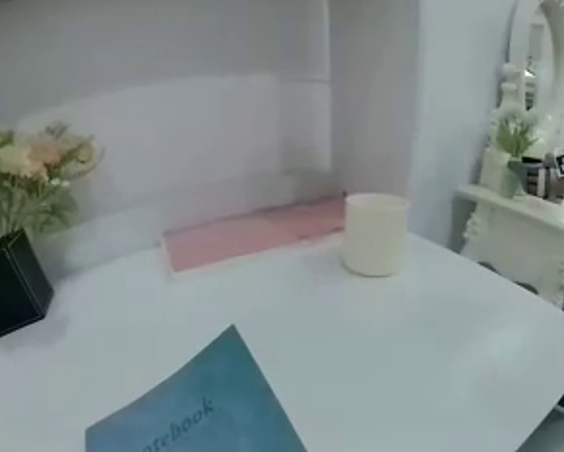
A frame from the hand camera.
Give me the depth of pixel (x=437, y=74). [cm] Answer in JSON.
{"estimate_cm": 76.7}
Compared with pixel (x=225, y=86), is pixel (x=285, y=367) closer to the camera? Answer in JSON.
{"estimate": true}
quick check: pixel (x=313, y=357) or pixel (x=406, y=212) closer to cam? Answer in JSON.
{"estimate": "pixel (x=313, y=357)"}
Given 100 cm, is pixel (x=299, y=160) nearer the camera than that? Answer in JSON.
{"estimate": true}
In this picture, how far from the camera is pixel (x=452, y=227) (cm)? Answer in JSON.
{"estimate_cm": 100.3}
